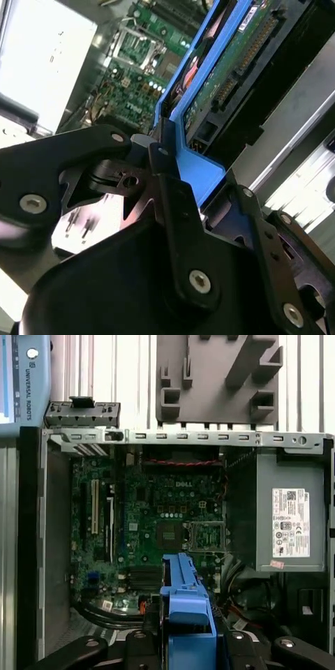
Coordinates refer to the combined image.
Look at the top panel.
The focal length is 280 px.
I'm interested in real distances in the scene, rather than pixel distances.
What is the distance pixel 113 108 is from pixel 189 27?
0.167 meters

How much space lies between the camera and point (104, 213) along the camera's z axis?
1.895ft

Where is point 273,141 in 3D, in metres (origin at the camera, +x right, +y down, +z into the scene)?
(0.135, -0.034, 0.352)

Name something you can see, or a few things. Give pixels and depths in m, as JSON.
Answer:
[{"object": "disk", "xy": [240, 70], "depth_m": 0.120}]

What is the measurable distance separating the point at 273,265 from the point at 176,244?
0.107 feet

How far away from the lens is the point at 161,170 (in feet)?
0.338

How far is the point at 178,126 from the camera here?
151mm

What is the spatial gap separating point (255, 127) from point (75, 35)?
214 millimetres

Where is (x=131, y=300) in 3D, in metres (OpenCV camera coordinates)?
(-0.008, 0.029, 0.061)

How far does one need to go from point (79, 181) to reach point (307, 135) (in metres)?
0.268

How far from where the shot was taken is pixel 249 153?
0.411m

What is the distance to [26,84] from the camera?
0.287 metres

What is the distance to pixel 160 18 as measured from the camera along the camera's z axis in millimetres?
375

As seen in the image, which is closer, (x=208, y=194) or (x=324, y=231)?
(x=208, y=194)

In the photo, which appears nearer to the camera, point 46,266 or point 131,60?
point 46,266

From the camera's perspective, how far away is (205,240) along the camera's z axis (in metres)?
0.078

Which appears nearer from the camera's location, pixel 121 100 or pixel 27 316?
pixel 27 316

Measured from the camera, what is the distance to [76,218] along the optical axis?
1.905ft
